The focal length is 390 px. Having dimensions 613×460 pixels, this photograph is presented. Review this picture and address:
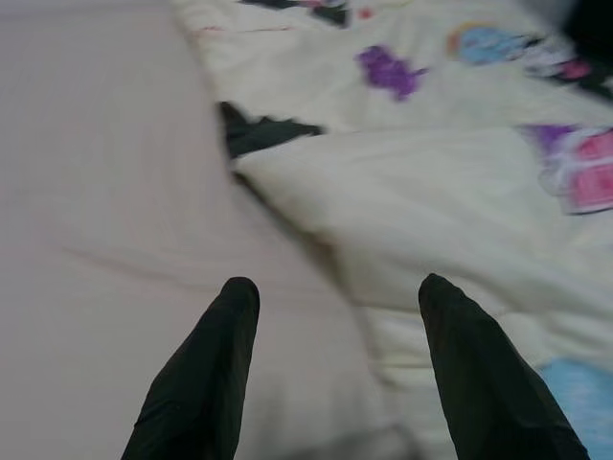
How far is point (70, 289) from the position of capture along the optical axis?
38.7cm

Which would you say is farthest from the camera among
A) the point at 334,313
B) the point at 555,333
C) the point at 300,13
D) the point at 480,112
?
the point at 300,13

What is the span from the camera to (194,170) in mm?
483

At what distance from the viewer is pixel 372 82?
1.735 feet

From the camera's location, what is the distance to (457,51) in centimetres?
60.1

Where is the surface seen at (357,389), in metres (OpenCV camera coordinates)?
(0.040, 0.136, 0.333)

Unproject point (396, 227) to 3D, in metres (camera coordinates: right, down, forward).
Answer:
(0.062, -0.001, 0.286)

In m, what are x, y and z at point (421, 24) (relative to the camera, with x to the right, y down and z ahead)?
(0.185, -0.339, 0.650)

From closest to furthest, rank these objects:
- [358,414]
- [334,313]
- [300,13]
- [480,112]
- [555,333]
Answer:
[555,333] < [358,414] < [334,313] < [480,112] < [300,13]

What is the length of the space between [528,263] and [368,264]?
4.34 inches

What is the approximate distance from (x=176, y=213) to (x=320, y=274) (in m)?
0.18

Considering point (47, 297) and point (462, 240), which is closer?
point (462, 240)

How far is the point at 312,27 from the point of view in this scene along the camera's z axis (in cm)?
61.7

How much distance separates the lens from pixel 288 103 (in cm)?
47.9

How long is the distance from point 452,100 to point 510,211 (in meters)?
0.28

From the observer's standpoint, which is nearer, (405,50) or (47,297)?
(47,297)

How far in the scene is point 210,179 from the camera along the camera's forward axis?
0.47 m

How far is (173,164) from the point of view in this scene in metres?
0.49

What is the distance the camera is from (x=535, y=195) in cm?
30.8

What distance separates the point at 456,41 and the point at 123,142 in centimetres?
51.9

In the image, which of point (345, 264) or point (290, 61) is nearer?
point (345, 264)

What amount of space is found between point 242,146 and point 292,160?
0.368 ft

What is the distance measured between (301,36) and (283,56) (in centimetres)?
6.6
